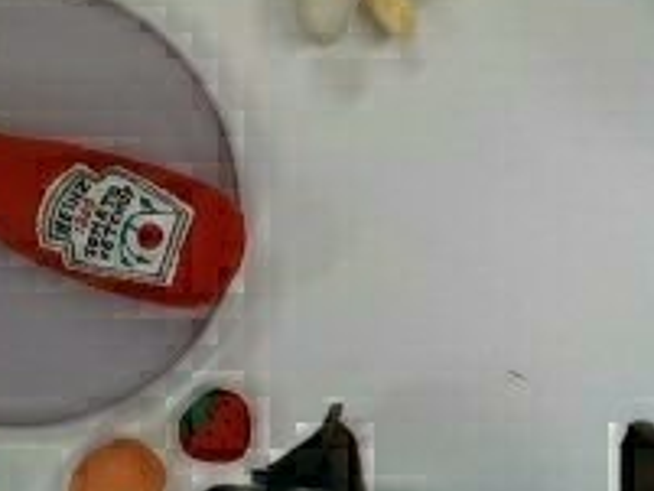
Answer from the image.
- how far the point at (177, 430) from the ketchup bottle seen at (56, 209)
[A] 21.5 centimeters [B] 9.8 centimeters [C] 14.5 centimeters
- [C] 14.5 centimeters
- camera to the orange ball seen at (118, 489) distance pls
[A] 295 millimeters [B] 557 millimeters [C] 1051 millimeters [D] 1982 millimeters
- [B] 557 millimeters
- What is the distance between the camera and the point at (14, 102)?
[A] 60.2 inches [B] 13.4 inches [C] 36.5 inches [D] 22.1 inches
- [D] 22.1 inches
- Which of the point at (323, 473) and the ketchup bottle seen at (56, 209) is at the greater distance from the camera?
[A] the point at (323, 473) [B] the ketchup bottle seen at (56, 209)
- [B] the ketchup bottle seen at (56, 209)
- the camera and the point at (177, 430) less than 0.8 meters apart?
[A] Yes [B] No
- [A] Yes
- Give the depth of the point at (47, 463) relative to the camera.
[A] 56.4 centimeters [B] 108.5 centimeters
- [A] 56.4 centimeters
